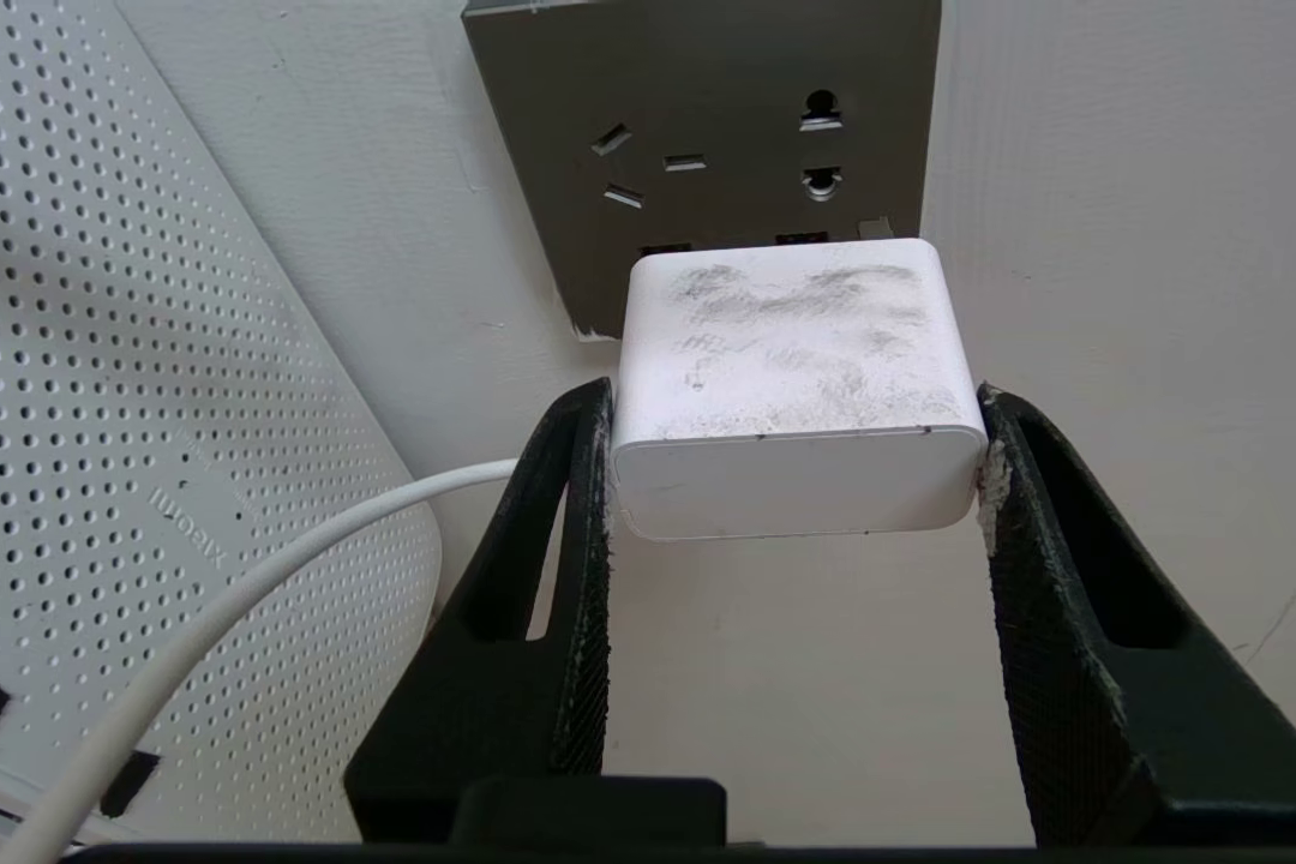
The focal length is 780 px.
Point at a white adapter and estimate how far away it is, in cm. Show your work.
Location: (798, 418)
Endpoints: (618, 397), (971, 381)
Size in the image = √((971 - 618)² + (397 - 381)²) = 353 px
Physical size ≈ 5.7 cm
Distance from the camera = focal length × physical size / size in the image = 780 × 5.7 / 353 = 12.6 cm
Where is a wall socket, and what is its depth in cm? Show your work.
Location: (712, 121)
Endpoints: (515, 168), (924, 168)
Size in the image = 924 - 515 = 409 px
Physical size ≈ 7.8 cm
Distance from the camera = focal length × physical size / size in the image = 780 × 7.8 / 409 = 14.9 cm
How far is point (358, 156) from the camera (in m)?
0.157
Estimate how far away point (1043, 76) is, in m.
0.141
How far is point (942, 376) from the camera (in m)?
0.125
